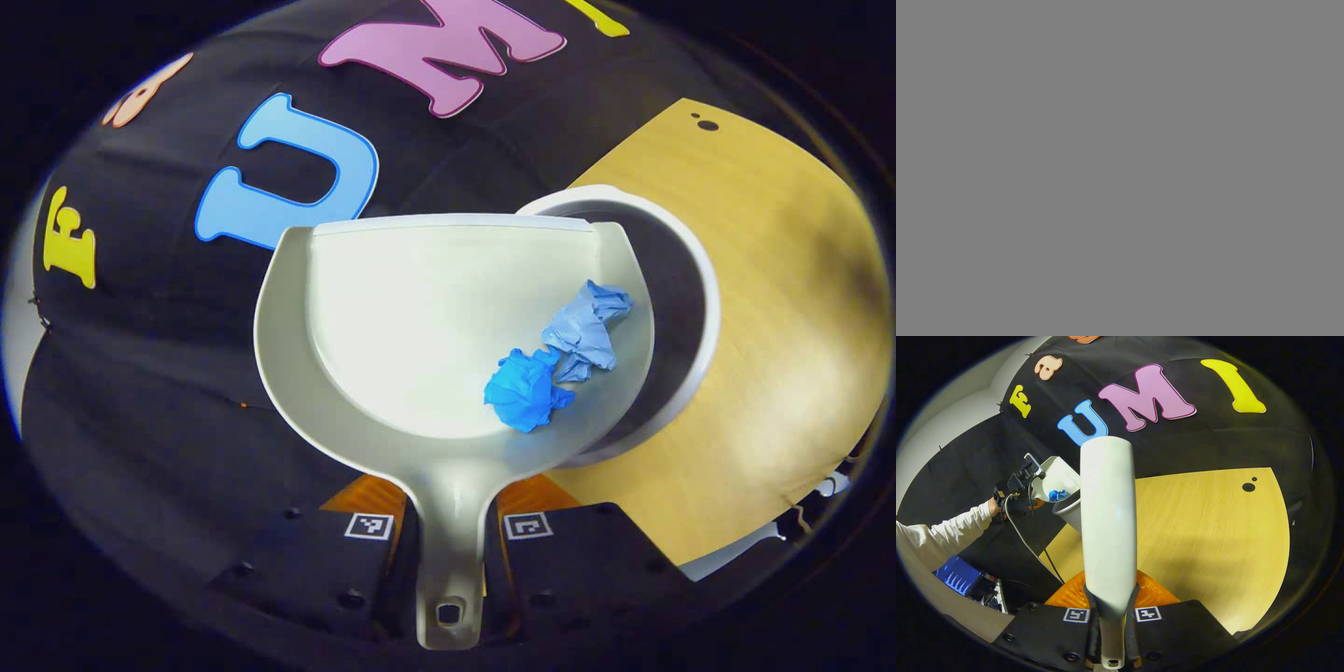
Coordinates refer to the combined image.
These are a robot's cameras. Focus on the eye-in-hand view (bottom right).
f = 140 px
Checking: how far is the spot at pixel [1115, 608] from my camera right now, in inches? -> ~3.1 inches
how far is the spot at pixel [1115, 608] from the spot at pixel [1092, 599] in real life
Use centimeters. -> ~2.5 centimeters
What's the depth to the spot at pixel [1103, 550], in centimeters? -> ~8.6 centimeters
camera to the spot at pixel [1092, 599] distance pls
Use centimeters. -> ~7.4 centimeters
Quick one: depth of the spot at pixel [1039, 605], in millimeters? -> ~51 millimeters
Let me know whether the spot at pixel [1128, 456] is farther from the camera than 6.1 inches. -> No
